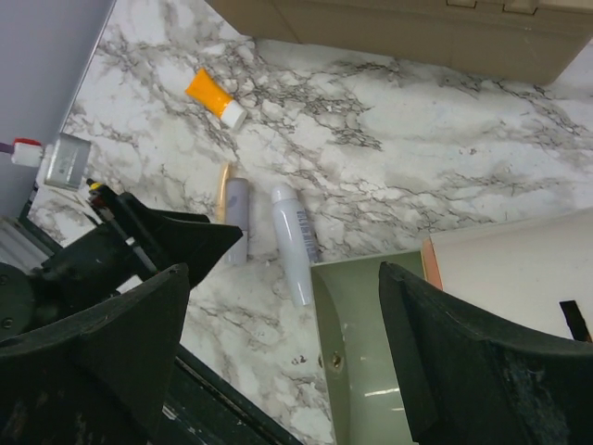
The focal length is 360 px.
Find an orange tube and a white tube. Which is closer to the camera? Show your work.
Orange tube: at (205, 90), depth ≈ 53.1 cm
White tube: at (295, 238), depth ≈ 44.3 cm
Compare the depths: 44.3 < 53.1
Answer: white tube
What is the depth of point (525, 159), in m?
0.394
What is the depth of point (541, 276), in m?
0.188
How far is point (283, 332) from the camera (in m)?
0.483
